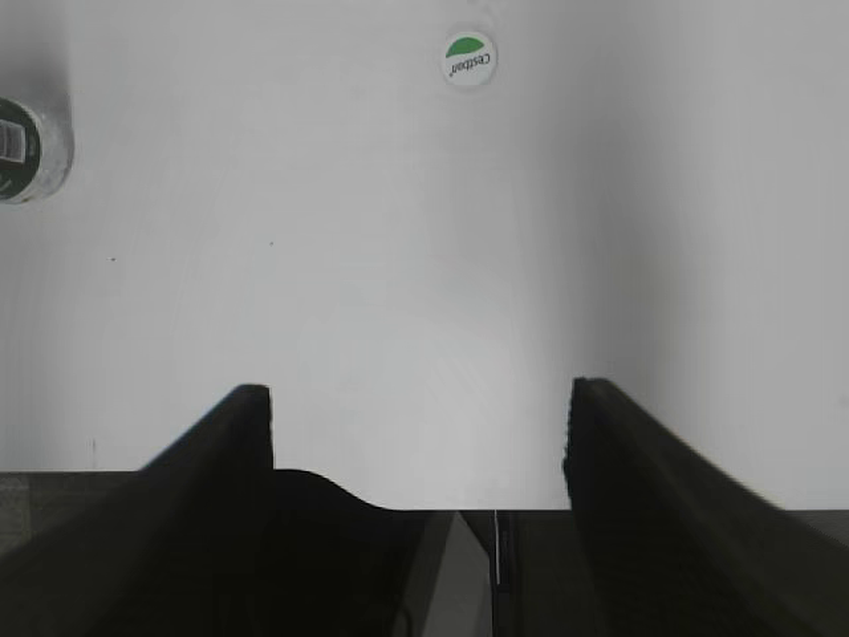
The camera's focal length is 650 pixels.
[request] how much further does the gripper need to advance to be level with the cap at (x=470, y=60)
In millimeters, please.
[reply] 272
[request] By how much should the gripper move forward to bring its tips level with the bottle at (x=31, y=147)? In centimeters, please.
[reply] 26
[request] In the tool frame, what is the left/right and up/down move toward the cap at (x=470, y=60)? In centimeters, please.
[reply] 3 right, 4 up
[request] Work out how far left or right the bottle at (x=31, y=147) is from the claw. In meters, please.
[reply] 0.21 left
